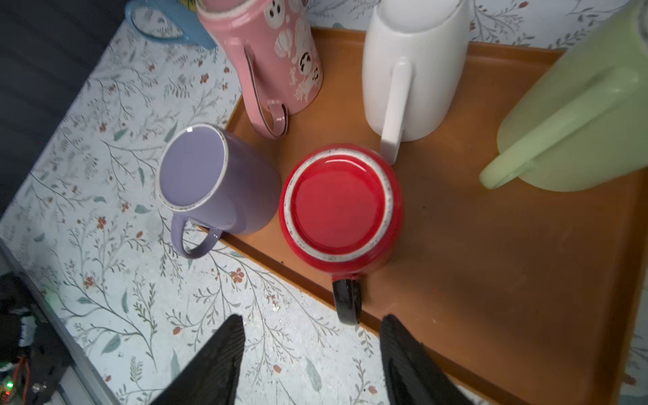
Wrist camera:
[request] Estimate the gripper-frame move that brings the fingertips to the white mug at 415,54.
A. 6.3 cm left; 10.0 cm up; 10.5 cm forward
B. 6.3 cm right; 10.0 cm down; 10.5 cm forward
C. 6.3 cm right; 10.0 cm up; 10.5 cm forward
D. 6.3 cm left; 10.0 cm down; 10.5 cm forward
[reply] C.
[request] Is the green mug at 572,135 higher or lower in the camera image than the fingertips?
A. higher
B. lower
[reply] A.
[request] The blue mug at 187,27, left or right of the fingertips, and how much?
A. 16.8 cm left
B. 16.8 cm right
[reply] A.
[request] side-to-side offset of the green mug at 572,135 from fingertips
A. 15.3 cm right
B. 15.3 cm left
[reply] A.
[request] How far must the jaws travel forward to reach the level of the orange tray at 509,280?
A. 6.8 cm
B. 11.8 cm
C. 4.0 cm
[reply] A.
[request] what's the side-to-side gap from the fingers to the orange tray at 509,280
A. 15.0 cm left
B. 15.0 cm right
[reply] B.
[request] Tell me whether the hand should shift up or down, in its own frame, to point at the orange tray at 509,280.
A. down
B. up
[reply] A.
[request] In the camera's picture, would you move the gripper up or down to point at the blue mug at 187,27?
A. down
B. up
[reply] B.
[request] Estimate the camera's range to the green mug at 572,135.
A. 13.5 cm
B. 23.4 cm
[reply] A.
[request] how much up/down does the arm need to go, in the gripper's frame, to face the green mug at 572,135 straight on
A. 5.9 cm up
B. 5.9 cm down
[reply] A.
